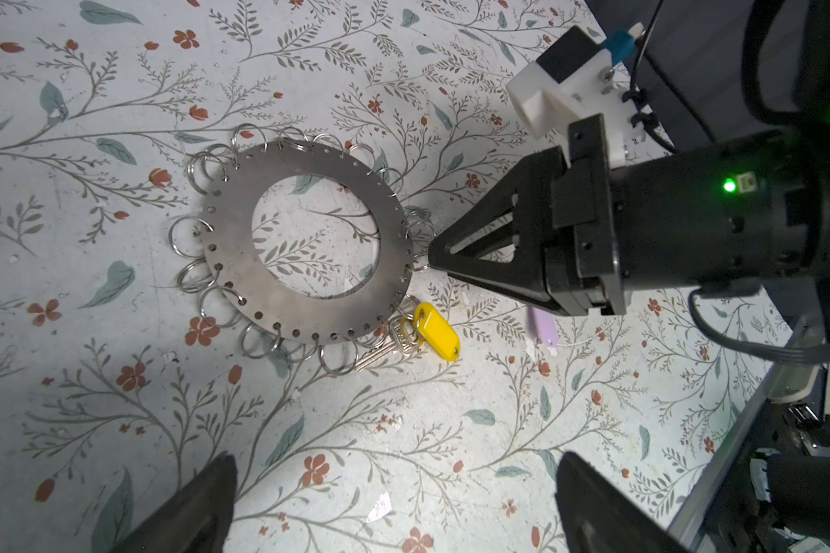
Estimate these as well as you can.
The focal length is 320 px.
- the lilac tag at 542,324 left/right from fingers: right 5 inches
- approach-axis distance from the jaw tips to the slim metal key at 381,350: 5 inches
- range to the glossy yellow tag at 435,331 from gripper tips: 5 inches
- remaining stroke from fingertips to the lilac tag at 542,324: 6 inches
